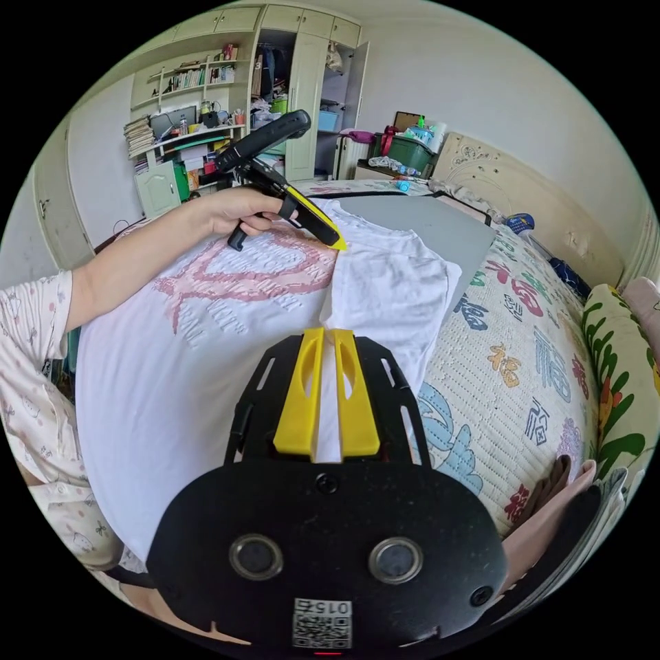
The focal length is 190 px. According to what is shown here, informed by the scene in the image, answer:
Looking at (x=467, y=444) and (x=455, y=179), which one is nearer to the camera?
(x=467, y=444)

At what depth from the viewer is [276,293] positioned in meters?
0.297

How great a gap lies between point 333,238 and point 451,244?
1.515 ft

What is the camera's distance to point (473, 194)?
4.532 feet

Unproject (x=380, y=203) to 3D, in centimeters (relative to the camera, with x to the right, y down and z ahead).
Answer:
(20.9, -56.8, 71.6)

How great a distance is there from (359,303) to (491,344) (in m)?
0.268

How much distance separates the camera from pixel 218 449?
0.543 ft

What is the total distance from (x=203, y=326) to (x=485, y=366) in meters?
0.456

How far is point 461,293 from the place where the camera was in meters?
0.365

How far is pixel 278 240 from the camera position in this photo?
15.64 inches

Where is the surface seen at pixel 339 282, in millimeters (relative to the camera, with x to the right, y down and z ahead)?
(12, -89, 320)

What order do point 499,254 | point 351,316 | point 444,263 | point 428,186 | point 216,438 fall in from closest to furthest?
point 216,438 → point 351,316 → point 444,263 → point 499,254 → point 428,186

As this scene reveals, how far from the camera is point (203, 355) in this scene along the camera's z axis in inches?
8.83

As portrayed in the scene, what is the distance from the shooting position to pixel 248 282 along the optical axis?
309 millimetres

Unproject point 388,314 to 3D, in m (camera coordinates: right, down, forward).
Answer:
(0.086, -0.032, 0.291)

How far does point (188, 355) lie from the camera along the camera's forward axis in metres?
0.222

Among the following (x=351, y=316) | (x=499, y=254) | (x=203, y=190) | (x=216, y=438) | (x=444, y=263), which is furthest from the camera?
(x=203, y=190)

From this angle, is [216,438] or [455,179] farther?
[455,179]

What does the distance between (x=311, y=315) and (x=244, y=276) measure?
15.3 cm

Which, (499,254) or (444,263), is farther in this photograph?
(499,254)

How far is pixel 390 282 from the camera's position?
0.338 m

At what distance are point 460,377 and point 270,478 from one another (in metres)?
0.296

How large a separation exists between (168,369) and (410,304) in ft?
1.259
